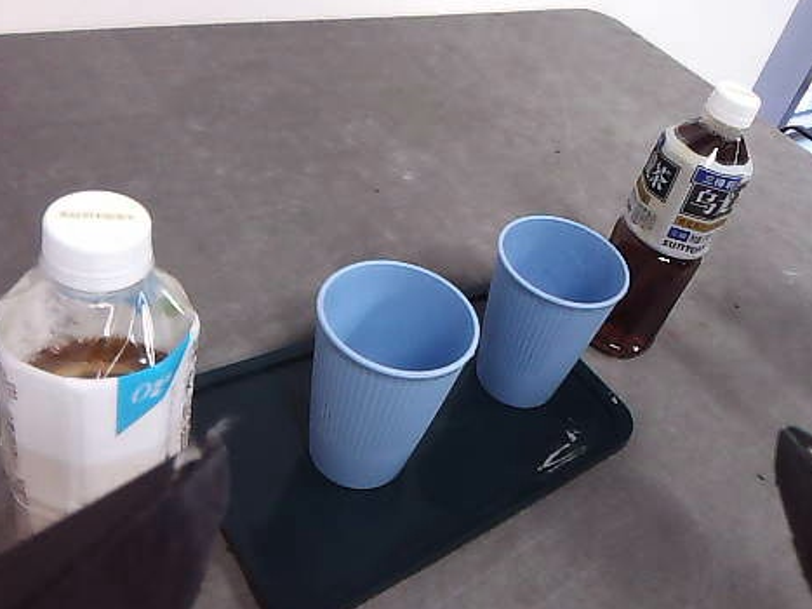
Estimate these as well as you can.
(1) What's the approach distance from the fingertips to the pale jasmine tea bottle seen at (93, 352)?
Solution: 4.6 in ahead.
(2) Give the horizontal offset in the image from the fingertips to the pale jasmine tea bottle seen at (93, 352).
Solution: 5.1 in left, more or less.
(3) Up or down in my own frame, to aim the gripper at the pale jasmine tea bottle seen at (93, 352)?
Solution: Go down.
